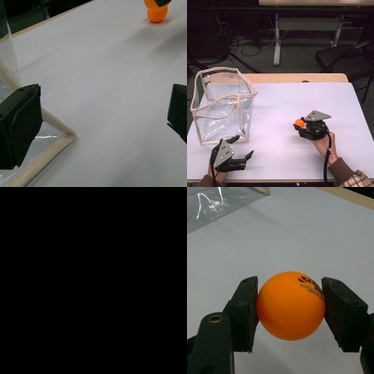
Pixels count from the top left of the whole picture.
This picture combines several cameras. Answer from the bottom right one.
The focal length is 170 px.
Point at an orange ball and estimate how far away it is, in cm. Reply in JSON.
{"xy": [291, 305], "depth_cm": 8.1}
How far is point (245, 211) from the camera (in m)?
0.303
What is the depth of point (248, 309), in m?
0.071
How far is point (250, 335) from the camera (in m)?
0.075
